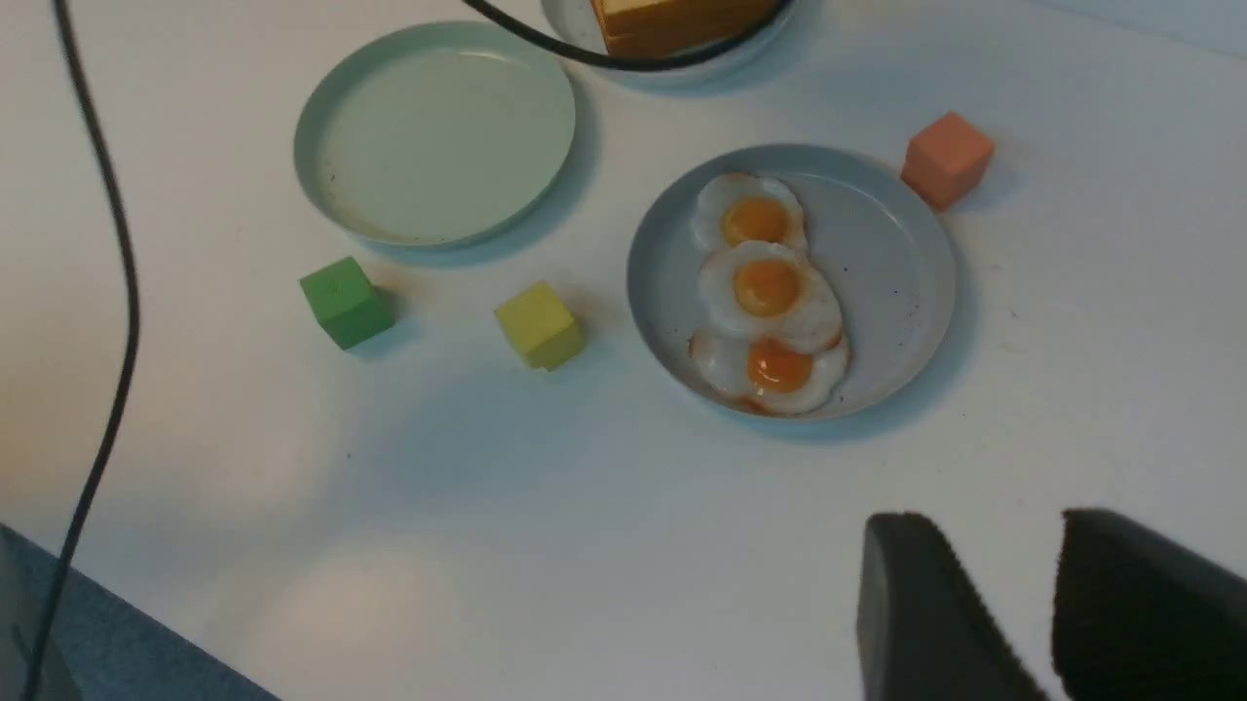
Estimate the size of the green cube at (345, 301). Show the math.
Physical size ≈ 4.8 cm
Endpoints: (328, 266), (365, 339)
Size in pixels = √((365 − 328)² + (339 − 266)²) = 82 px
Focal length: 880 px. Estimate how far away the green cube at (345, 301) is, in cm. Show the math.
Depth = focal length × physical size / size in pixels = 880 × 4.8 / 82 = 51.5 cm
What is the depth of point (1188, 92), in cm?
56.6
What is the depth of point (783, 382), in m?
0.49
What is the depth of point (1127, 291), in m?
0.51
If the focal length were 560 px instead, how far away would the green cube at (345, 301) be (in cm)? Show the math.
Depth = focal length × physical size / size in pixels = 560 × 4.8 / 82 = 32.8 cm
